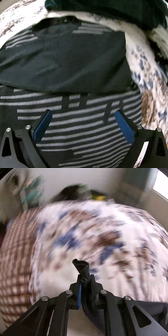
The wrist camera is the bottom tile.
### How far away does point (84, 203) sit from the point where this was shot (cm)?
48

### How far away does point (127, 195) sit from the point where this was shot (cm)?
122

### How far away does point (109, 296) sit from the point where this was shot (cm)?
6

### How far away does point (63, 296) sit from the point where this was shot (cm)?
7

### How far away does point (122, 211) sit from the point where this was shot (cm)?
51

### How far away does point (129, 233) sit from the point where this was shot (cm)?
35

